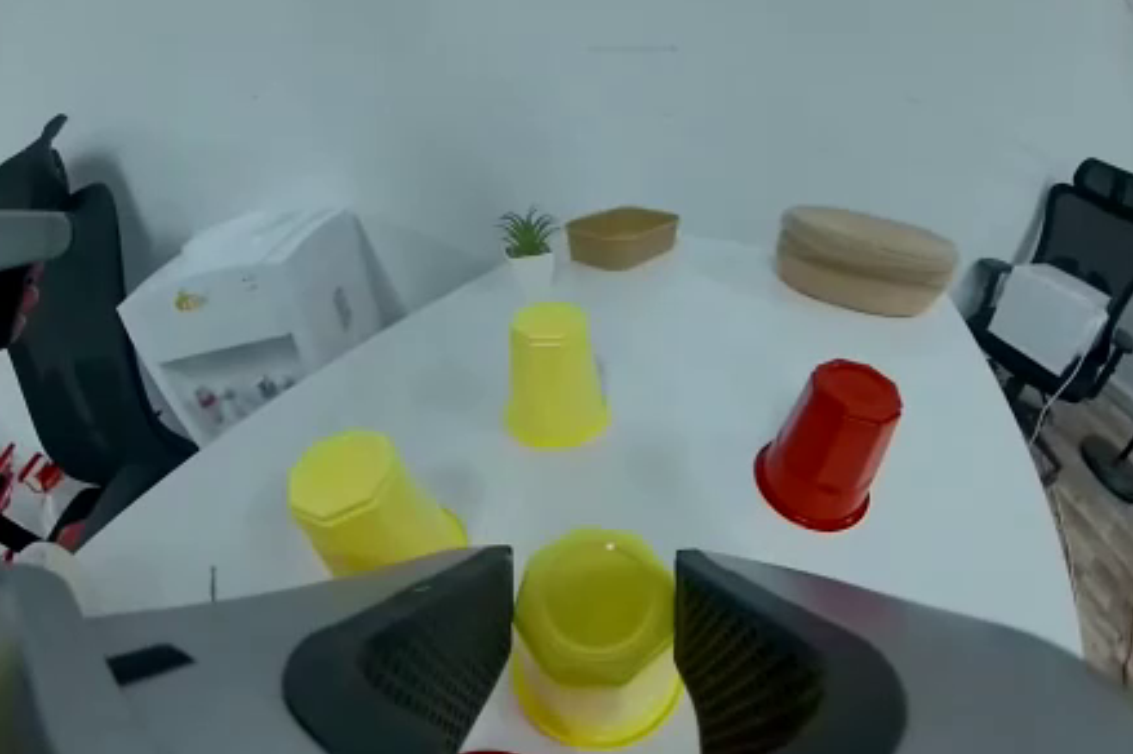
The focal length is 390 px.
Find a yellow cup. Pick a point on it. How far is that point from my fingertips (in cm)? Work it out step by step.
Where the fingertips would meet: at (577, 541), depth ≈ 10.7 cm
Yellow cup: at (558, 406), depth ≈ 24.0 cm
Forward = object depth − fingertip depth = 24.0 − 10.7 = 13.3 cm
Right of the fingertips ≈ -2.0 cm
Down from the fingertips ≈ -2.3 cm
Distance = √(forward² + right² + down²) = √(13.3² + (-2.0)² + (-2.3)²) = 13.6 cm
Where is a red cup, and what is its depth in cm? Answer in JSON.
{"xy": [816, 471], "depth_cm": 18.4}
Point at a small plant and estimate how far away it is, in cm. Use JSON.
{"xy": [530, 228], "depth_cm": 43.3}
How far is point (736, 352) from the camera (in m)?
0.34
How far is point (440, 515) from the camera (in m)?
0.18
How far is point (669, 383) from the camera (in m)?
0.31
